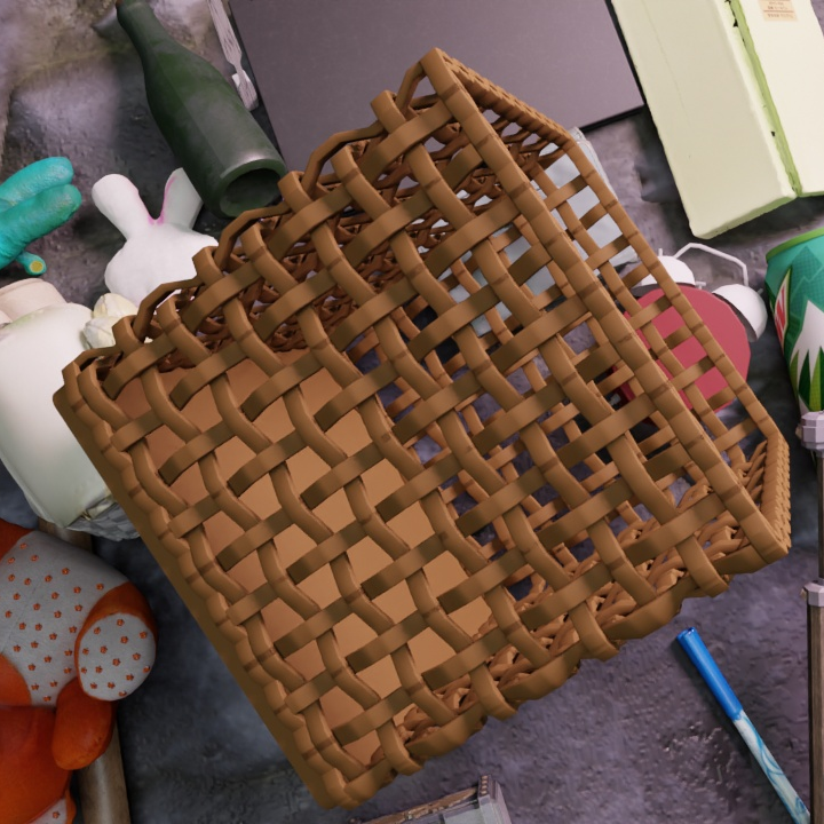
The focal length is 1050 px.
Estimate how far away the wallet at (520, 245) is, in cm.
65.8
